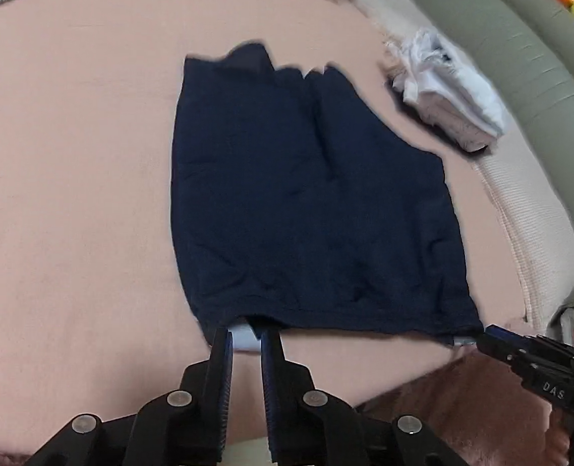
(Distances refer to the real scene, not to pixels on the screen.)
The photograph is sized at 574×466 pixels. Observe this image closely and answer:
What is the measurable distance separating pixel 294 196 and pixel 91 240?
5.97 inches

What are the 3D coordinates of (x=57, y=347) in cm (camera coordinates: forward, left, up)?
(13.2, 12.7, -6.3)

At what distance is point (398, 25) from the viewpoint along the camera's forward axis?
72.5cm

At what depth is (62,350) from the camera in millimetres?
133

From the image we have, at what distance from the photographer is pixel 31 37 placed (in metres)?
0.209

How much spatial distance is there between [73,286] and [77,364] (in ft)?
0.155

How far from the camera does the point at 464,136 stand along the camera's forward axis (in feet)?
1.560

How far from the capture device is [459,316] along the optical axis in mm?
268

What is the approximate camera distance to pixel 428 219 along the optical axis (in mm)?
319

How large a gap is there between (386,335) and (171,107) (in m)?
0.264

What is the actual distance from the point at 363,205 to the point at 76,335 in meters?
0.244

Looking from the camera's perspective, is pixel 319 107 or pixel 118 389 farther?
pixel 319 107

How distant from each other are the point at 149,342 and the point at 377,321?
0.537 ft

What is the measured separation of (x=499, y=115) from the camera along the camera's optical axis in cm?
43.9

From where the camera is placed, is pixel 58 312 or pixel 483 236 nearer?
pixel 58 312

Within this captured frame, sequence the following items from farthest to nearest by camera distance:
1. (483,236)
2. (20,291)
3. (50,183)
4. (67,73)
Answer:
(483,236), (67,73), (50,183), (20,291)

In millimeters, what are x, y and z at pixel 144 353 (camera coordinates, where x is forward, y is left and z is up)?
(155, 80, -69)

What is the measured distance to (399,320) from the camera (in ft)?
0.786

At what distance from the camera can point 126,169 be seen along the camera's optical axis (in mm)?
200

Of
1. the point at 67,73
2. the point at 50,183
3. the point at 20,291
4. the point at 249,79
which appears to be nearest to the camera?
the point at 20,291

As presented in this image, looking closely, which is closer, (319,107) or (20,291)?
(20,291)

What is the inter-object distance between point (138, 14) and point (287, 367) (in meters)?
0.421

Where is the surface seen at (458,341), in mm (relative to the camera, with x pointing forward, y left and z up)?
(265, -174, -103)
